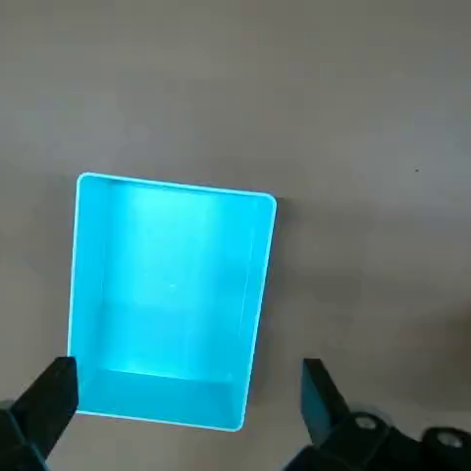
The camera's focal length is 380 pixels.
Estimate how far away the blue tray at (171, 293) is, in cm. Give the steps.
True span ≈ 32.8 cm
Edges: (150, 420), (178, 184)
Span in pixels = √((178 − 150)² + (420 − 184)²) = 238 px
Depth = focal length × true span / span in pixels = 380 × 32.8 / 238 = 52.4 cm
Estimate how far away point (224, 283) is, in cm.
57.5
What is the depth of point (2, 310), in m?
0.588
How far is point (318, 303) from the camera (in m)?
0.580
